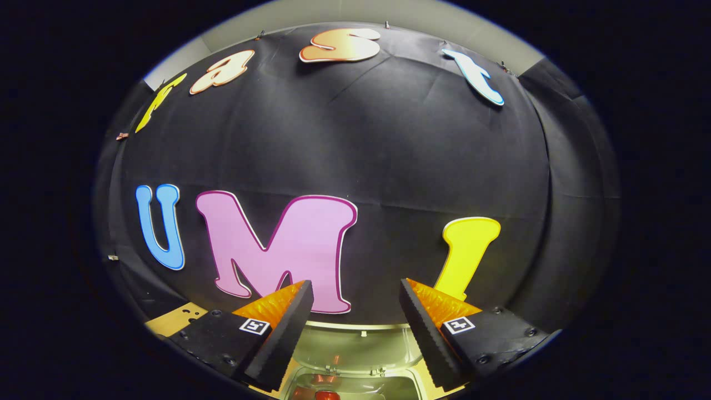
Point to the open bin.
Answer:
[355,383]

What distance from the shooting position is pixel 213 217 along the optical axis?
0.278 metres

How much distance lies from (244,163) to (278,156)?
0.236 ft

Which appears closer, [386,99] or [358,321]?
[386,99]

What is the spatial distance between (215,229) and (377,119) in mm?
401

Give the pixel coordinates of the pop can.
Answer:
(327, 395)

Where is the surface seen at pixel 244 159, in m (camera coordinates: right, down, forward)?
(-0.205, -0.095, 0.272)

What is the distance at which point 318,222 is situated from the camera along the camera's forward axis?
0.287 m

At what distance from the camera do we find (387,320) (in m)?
0.327

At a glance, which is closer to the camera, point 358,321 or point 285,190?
point 285,190

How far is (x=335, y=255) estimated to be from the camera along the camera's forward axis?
29.7 cm

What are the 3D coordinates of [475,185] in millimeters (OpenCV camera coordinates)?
(231, -42, 287)

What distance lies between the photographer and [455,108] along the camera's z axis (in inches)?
10.66

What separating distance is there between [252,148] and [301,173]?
0.380ft

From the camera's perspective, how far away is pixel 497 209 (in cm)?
29.4

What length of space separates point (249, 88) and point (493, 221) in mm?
628

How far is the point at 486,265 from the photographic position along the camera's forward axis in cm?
31.4

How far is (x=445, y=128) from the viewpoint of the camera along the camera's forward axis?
27.5 cm
